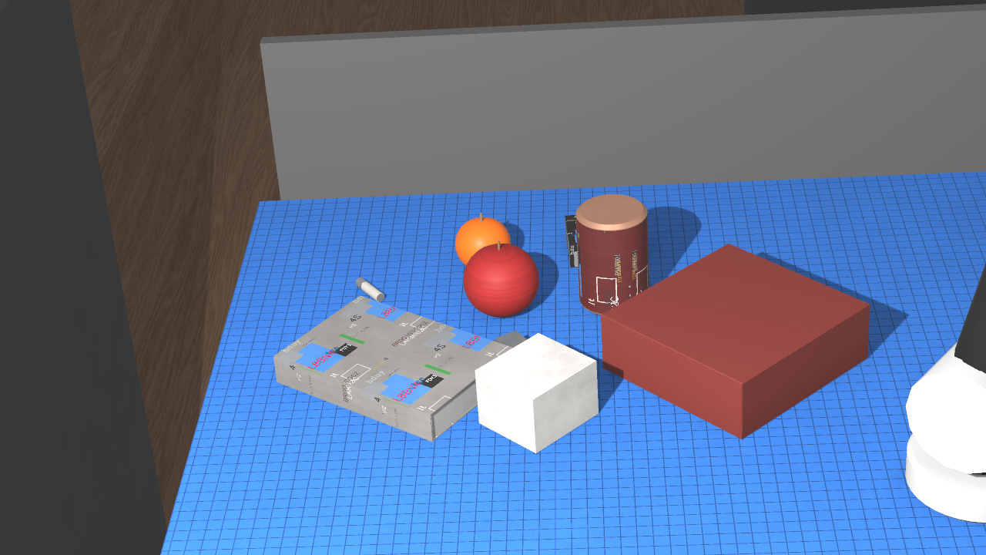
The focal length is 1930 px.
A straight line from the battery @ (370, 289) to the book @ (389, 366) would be 0.2 metres long.
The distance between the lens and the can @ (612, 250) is 2.0 metres.
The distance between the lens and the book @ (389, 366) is 1.9 metres.
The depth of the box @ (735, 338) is 1.8 metres.
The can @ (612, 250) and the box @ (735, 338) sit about 0.2 metres from each other.
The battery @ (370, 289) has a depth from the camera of 2.1 metres.
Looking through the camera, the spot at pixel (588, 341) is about 2.0 metres away.
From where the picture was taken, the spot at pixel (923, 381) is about 1.7 metres away.
